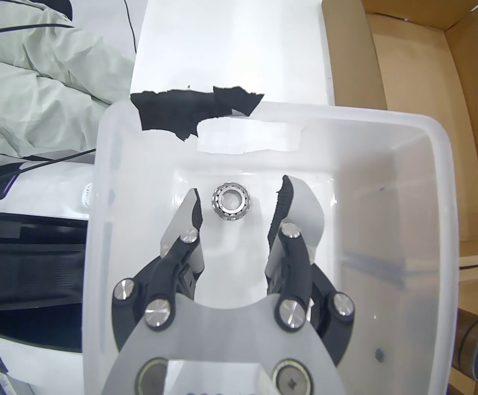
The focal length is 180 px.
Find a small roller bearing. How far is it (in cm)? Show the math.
Pixel: (231, 202)
Edge pixels: (212, 201), (250, 201)
Span in the image = 250 − 212 = 38 px
Actual span ≈ 3.5 cm
Distance = focal length × actual span / span in the image = 180 × 3.5 / 38 = 16.6 cm
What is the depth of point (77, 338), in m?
0.392
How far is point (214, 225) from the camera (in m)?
0.178
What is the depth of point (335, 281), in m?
0.171
